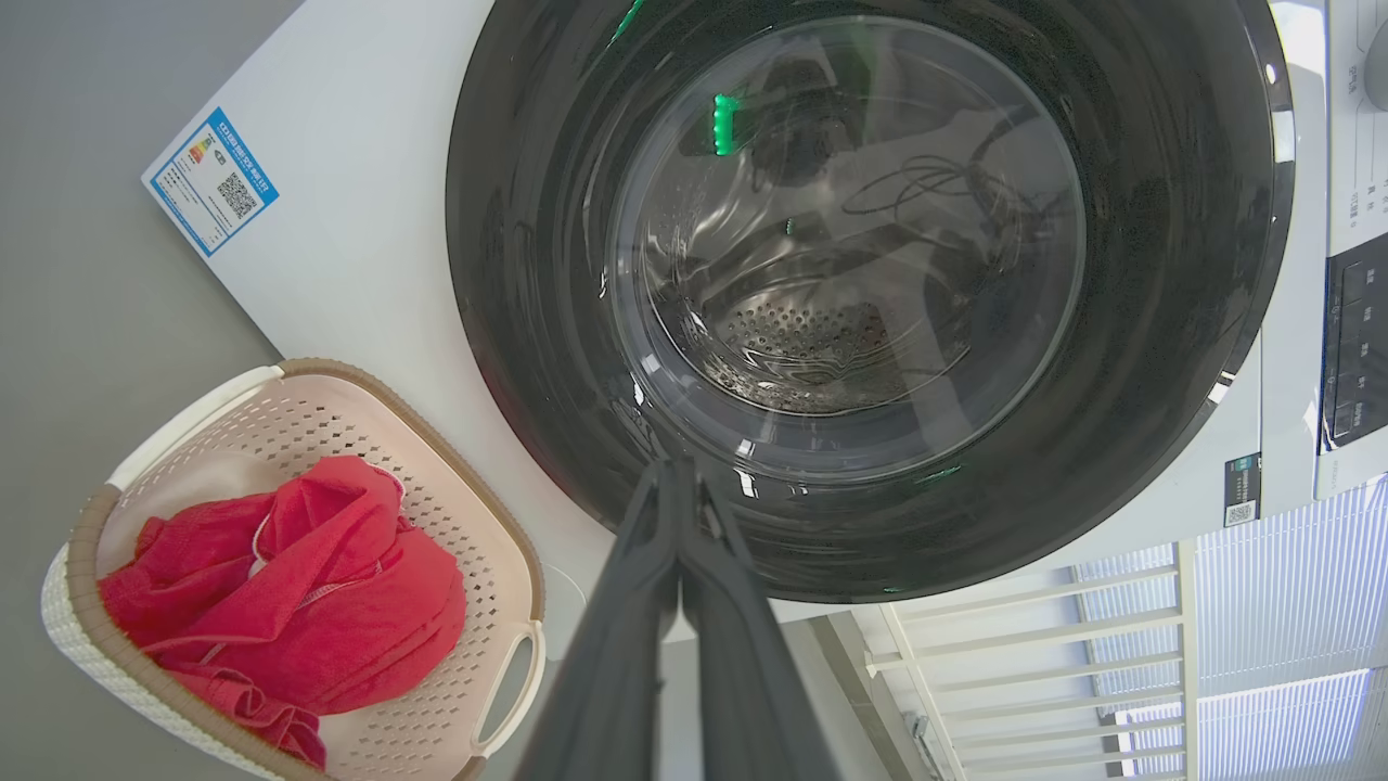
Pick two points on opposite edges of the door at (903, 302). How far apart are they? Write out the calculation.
Real size ≈ 46.3 cm
Opposite edges: (458, 302), (1269, 302)
Size in pixels = 1269 − 458 = 811 px
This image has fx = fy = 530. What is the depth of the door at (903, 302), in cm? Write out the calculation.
Depth = focal length × real size / size in pixels = 530 × 46.3 / 811 = 30.3 cm
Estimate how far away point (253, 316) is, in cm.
42.2
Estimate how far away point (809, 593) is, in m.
0.403
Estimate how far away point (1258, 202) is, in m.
0.249
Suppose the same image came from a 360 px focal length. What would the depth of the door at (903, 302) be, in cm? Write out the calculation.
Depth = focal length × real size / size in pixels = 360 × 46.3 / 811 = 20.6 cm
